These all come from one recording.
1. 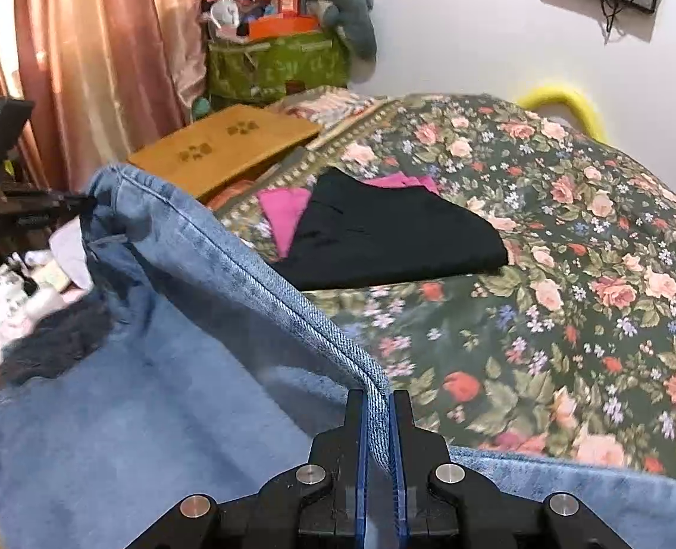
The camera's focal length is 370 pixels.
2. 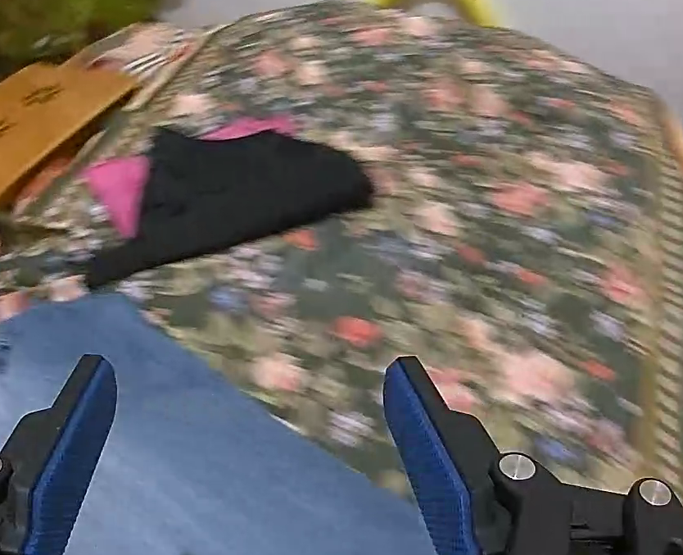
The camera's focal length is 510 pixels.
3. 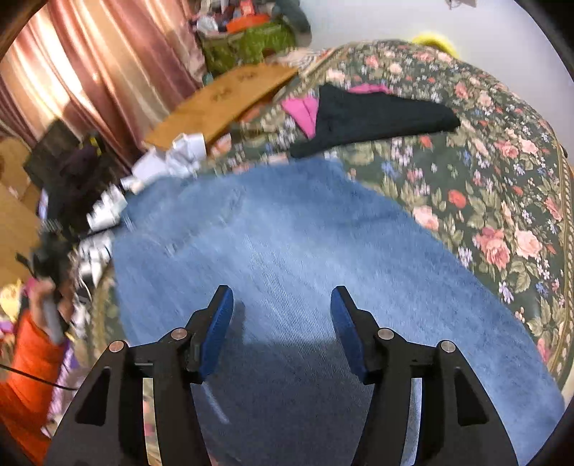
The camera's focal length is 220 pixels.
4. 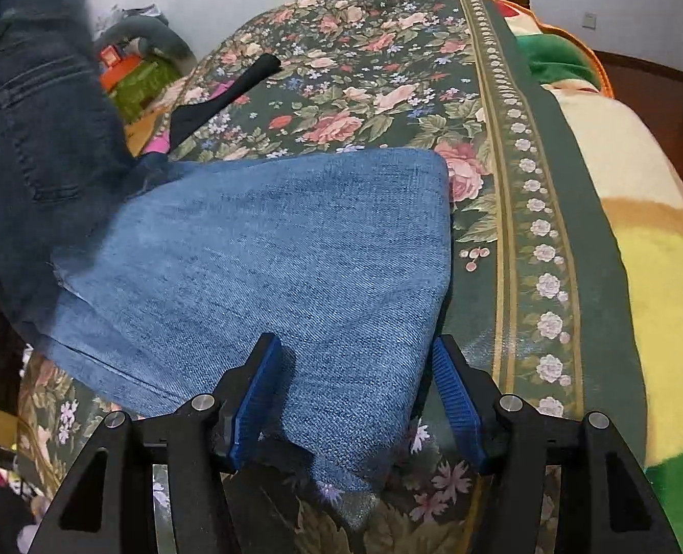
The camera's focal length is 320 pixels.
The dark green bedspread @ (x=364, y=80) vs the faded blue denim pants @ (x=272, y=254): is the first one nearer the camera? No
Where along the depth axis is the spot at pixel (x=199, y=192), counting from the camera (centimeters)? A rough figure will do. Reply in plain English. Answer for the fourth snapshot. The distance between the camera and the spot at pixel (x=199, y=192) comes out to 20 cm.
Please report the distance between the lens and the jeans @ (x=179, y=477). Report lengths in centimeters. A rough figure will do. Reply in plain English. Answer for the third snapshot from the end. From the look of it, the jeans @ (x=179, y=477) are 23 cm from the camera.
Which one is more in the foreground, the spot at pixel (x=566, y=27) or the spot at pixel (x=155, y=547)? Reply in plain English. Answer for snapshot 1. For the spot at pixel (x=566, y=27) versus the spot at pixel (x=155, y=547), closer to the camera is the spot at pixel (x=155, y=547).
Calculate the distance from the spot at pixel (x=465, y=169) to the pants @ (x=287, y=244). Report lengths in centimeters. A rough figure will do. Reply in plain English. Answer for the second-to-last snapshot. Straight-line distance, the spot at pixel (x=465, y=169) to the pants @ (x=287, y=244): 27 cm.
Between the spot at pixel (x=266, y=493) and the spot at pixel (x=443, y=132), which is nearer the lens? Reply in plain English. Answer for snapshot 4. Looking at the spot at pixel (x=443, y=132) and the spot at pixel (x=266, y=493), what sits nearer the lens is the spot at pixel (x=266, y=493).
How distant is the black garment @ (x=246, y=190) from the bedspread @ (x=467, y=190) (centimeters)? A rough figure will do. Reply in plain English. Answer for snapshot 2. distance from the bedspread @ (x=467, y=190) to the black garment @ (x=246, y=190) is roughly 23 cm
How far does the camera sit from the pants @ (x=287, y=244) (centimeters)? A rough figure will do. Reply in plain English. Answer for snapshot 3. The camera is separated from the pants @ (x=287, y=244) by 17 cm.
